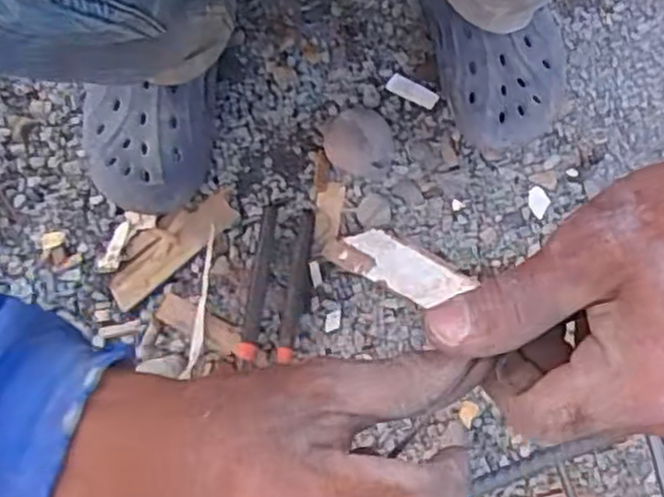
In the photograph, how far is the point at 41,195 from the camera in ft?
2.212

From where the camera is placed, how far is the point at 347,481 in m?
0.209

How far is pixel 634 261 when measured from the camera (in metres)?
0.210

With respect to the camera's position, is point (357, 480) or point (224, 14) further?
point (224, 14)

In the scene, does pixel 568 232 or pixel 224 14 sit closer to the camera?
pixel 568 232

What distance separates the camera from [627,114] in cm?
63.4

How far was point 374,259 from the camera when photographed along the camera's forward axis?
0.622m

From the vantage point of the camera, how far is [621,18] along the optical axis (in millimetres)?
643

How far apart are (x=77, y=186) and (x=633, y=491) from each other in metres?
0.536

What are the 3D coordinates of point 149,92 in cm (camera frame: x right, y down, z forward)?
(-15.0, -12.9, 61.2)

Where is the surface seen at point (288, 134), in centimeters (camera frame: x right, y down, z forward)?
(-3.8, -10.3, 65.8)

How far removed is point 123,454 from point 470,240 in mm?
426

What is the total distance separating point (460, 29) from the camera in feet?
1.932

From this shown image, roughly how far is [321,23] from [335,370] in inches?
19.07

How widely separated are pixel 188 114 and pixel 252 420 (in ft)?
1.410

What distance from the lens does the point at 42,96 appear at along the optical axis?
2.250 feet

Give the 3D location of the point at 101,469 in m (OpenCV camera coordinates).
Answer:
(-0.076, 0.073, 0.256)

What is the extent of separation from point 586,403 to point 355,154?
16.98 inches

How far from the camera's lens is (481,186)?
24.97 inches

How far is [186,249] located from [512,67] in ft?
1.043

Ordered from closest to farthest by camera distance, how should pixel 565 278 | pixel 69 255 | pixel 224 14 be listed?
pixel 565 278 → pixel 224 14 → pixel 69 255

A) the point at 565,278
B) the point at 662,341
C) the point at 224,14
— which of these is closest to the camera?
the point at 662,341

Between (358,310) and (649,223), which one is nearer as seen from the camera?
(649,223)
